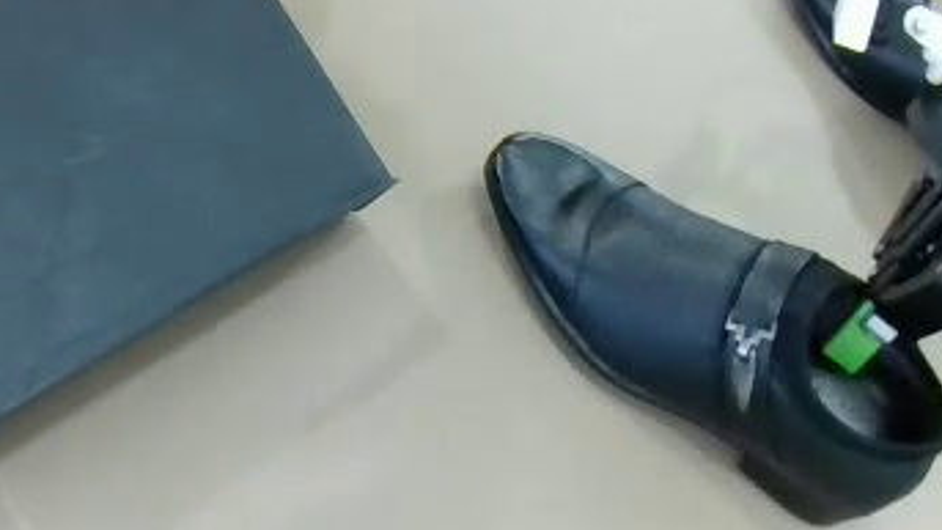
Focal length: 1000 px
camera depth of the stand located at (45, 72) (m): 0.404
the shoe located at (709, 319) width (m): 0.099
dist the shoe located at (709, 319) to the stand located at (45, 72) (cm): 32.0
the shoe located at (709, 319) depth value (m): 0.449
